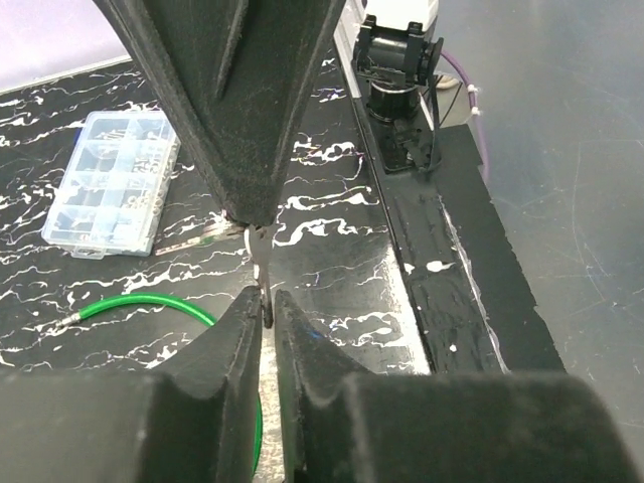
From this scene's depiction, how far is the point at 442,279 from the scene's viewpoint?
0.493 m

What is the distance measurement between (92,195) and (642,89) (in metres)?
0.704

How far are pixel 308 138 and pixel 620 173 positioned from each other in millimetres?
367

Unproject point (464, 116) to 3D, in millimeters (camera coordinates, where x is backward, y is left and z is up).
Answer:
(-584, -181, 161)

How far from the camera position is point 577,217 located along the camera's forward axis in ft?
1.685

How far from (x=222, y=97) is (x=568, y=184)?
0.523 metres

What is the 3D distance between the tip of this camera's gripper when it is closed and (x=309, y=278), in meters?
0.354

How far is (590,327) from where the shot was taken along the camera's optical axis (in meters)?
0.462

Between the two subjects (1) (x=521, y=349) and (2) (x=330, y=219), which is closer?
(1) (x=521, y=349)

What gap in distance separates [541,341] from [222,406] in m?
0.468

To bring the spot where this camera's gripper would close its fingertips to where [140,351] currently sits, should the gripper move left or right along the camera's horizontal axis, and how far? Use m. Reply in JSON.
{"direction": "left", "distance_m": 0.188}

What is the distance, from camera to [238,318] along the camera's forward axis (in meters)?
0.109

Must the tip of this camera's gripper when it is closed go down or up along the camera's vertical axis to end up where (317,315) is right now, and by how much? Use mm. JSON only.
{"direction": "down", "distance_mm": 62}

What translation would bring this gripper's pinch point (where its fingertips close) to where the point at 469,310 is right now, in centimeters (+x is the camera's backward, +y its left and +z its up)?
(-32.9, -17.3, -5.4)

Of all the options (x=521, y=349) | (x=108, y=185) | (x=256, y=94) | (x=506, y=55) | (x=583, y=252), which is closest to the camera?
(x=256, y=94)

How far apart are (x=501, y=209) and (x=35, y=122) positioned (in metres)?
0.684

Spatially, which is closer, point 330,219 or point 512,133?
point 330,219

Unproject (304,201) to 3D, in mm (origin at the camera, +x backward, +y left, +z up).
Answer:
(-544, 23, 49)

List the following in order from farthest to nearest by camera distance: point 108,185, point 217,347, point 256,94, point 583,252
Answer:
point 108,185
point 583,252
point 256,94
point 217,347

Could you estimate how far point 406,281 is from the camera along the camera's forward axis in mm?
496

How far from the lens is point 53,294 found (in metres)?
0.511

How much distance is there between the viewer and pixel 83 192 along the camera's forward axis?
53.2 cm

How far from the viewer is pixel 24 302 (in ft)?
1.669

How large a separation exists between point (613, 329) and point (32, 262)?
0.674 m

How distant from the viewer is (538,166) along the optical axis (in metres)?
0.545

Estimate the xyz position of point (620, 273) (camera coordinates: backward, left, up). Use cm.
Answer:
(-48.4, -30.7, -3.3)

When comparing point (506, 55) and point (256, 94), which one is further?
point (506, 55)
